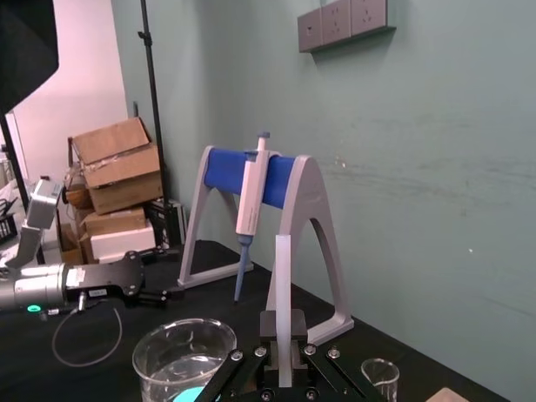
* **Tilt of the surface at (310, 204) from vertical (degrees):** 2
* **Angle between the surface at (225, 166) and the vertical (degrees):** 16
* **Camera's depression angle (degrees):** 14
